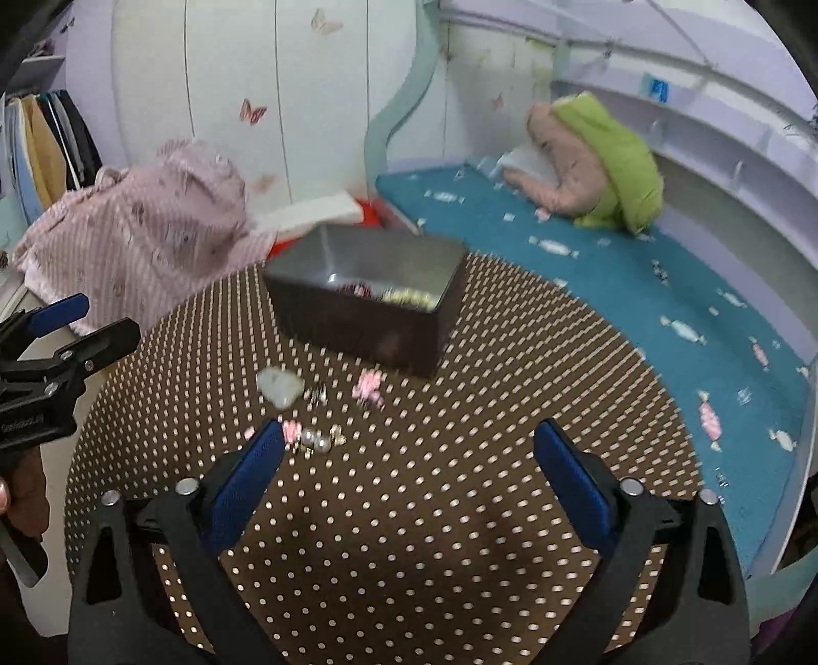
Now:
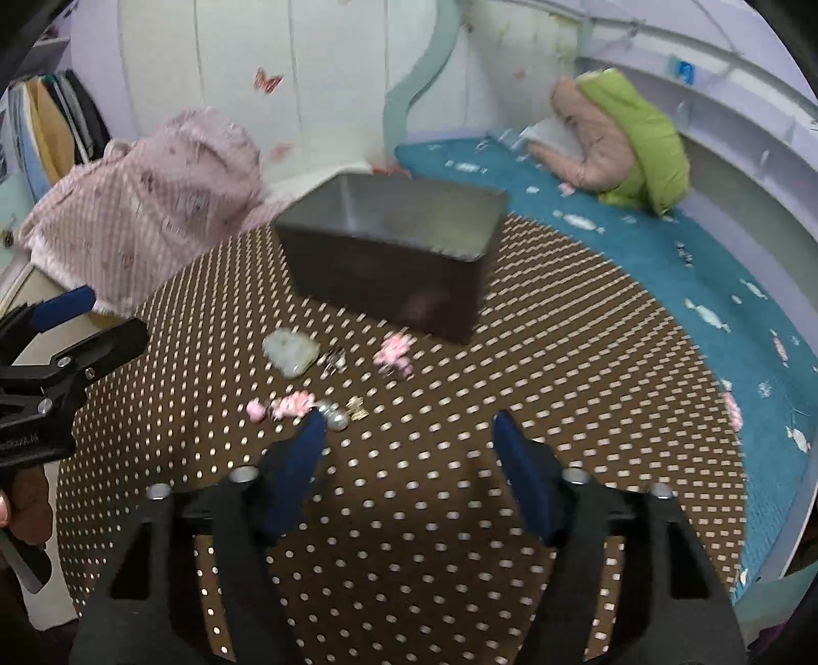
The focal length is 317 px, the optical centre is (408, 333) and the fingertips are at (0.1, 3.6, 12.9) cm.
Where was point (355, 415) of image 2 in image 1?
[336, 440]
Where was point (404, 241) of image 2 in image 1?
[373, 294]
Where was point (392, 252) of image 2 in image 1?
[363, 304]
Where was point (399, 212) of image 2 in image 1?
[372, 260]
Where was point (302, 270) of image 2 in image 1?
[287, 317]
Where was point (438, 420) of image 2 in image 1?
[406, 444]
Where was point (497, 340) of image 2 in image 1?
[458, 374]
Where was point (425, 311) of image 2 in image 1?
[394, 350]
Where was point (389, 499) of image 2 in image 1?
[367, 510]
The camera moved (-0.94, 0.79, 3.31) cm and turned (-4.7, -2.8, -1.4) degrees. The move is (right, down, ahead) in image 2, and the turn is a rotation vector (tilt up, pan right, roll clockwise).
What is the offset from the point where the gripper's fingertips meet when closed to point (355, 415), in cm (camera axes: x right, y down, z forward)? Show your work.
In image 1: (336, 440)
Lens distortion: small
Corrected for the turn = (336, 440) rotated by (4.7, 2.8, 1.4) degrees = (351, 409)
Parallax in y = 409 - 415 = -6 px, too small to triangulate
Depth by eye ~ 17.2 cm
Right of the camera ~ -3.0 cm
Down from the camera ~ 4.6 cm
From the fingertips = (right, down, depth) - fingertips = (-3.0, 4.6, 17.2) - (0.1, 3.6, 12.9) = (-3.1, 1.0, 4.3) cm
Between the fingers? no
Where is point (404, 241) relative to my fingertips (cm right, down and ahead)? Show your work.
In image 1: (373, 294)
Lens distortion: too large to triangulate
Depth by eye ~ 16.3 cm
Right of the camera ~ -0.2 cm
Down from the camera ~ -4.9 cm
From the fingertips = (right, down, depth) - fingertips = (-0.2, -4.9, 16.3) - (0.1, 3.6, 12.9) = (-0.3, -8.5, 3.4) cm
Between the fingers? no
